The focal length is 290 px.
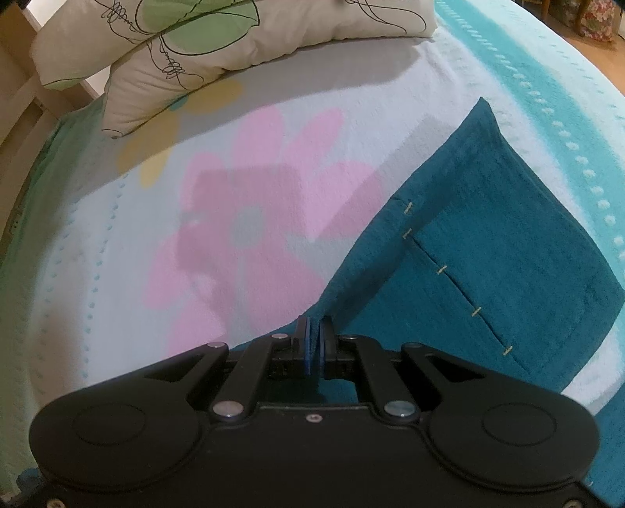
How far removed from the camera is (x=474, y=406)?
0.175ft

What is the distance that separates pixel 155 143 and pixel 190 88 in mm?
100

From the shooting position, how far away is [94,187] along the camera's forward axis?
0.360m

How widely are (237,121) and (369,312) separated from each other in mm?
263

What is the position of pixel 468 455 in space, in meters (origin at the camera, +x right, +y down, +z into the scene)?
(0.029, 0.036, 0.040)

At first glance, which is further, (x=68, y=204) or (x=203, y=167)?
(x=68, y=204)

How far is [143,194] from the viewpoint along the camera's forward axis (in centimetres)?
30.0

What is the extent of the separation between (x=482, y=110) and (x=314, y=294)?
0.603 ft

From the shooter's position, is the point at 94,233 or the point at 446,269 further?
the point at 94,233

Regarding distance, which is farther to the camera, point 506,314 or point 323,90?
point 323,90

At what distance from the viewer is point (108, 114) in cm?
34.5

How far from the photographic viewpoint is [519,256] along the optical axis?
0.151 metres

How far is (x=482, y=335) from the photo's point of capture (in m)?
0.149

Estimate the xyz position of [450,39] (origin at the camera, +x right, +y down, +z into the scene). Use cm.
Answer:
(18.5, -30.5, 27.6)

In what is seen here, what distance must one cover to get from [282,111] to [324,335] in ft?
0.858

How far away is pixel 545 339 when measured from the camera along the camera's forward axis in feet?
0.453

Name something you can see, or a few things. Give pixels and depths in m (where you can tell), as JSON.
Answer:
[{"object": "large pink flower", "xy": [254, 218], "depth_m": 0.235}, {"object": "broad teal band", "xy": [547, 78]}, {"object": "pale fleece blanket", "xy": [116, 250], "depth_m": 0.278}]

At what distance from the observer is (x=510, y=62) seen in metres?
0.237
